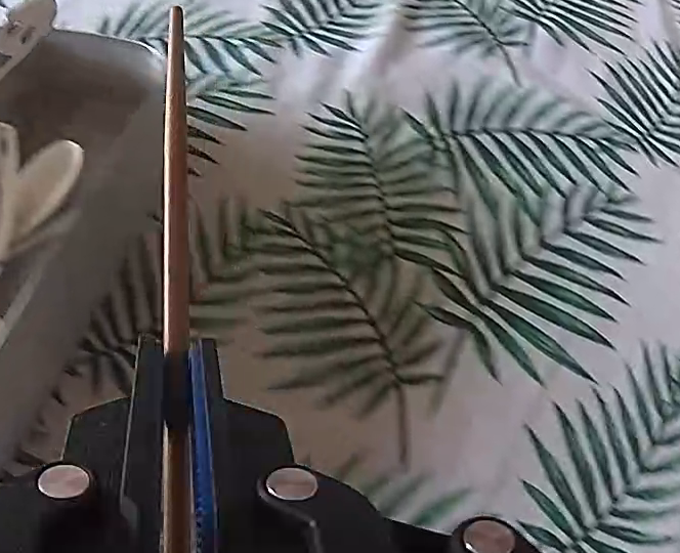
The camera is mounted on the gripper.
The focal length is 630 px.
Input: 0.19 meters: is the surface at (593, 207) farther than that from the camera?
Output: Yep
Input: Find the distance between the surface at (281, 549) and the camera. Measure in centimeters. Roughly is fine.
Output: Approximately 8 centimeters
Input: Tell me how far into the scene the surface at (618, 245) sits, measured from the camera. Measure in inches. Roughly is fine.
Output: Approximately 11 inches
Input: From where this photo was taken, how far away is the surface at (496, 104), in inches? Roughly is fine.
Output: Approximately 13 inches
